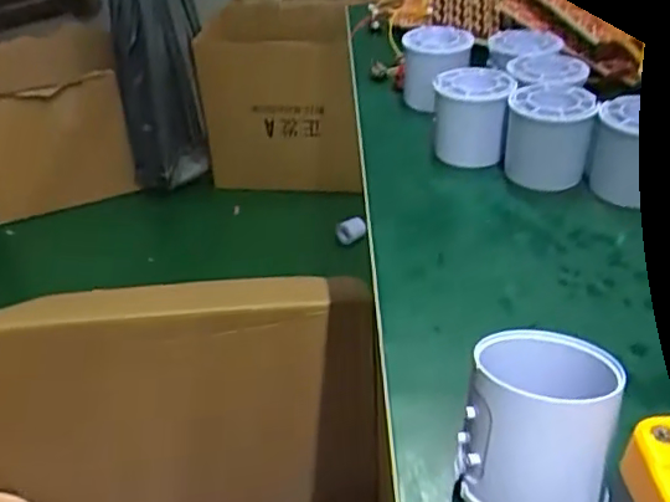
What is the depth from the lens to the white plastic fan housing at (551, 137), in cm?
45.5
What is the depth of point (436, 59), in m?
0.529
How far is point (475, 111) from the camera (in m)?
0.456
